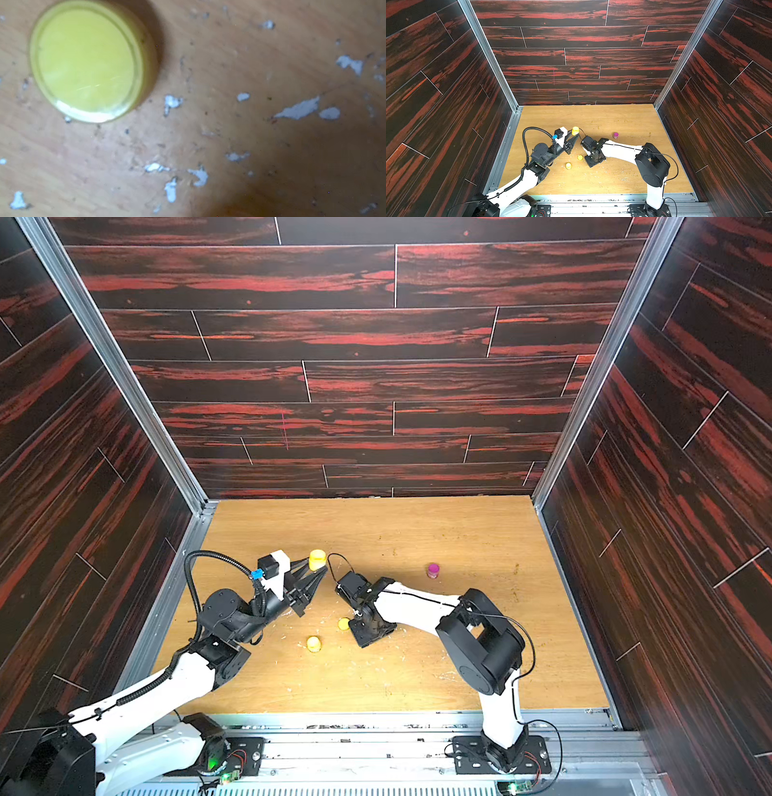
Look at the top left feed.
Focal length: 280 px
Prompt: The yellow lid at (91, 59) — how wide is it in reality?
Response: 3.4 centimeters

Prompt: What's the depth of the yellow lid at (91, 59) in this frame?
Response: 7.8 centimeters

